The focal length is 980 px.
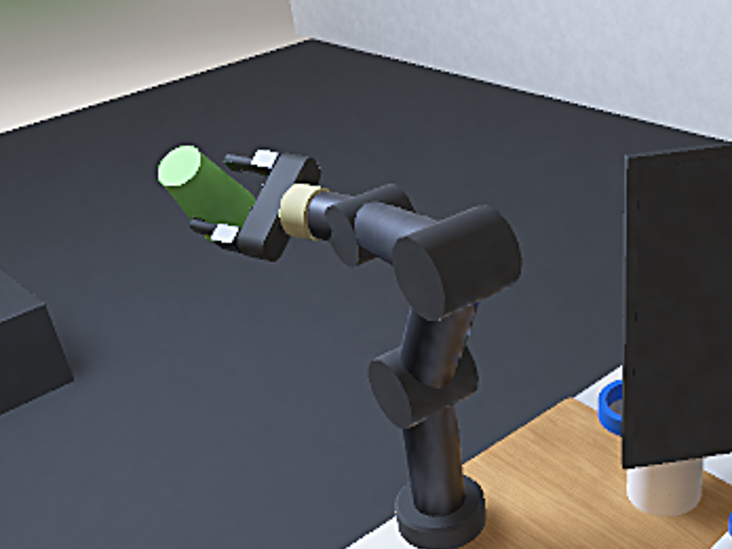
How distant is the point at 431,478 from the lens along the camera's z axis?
99.4cm

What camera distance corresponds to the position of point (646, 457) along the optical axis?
89.8cm

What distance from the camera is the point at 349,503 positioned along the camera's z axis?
2367 millimetres

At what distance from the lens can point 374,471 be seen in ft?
8.06

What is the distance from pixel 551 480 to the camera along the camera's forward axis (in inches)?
43.01

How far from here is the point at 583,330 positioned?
2.88 meters

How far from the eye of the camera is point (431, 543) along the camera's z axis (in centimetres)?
101.3

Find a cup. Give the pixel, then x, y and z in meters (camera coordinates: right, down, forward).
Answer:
(205, 188), at (-0.193, -0.102, 1.259)
